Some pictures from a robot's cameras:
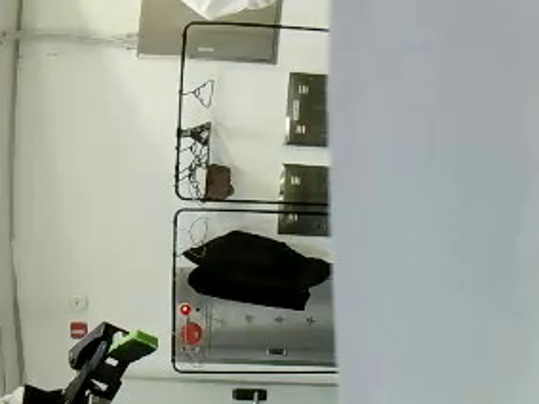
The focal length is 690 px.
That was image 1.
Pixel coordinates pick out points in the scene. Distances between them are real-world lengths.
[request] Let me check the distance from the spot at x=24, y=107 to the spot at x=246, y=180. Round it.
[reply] 1.5 m
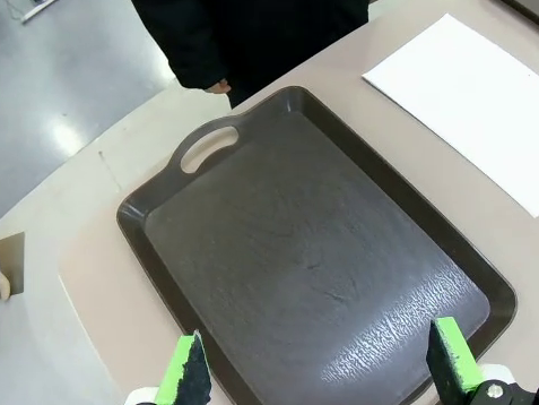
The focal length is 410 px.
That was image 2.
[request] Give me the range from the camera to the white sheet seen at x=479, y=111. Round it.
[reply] 0.5 m
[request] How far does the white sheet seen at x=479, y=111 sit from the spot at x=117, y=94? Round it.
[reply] 1.8 m
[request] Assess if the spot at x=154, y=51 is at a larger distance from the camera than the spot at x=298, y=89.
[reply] Yep
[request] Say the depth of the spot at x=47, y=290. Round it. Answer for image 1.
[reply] 4.4 m
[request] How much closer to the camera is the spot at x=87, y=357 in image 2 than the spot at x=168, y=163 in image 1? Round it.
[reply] 2.9 m
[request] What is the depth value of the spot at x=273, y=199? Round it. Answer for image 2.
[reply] 0.5 m
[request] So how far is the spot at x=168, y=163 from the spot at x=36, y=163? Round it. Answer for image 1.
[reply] 0.9 m
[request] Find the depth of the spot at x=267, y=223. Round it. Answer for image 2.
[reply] 0.5 m
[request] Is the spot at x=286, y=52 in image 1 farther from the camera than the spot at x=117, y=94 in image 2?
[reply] Yep
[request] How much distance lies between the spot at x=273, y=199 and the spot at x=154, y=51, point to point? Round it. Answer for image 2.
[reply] 1.8 m
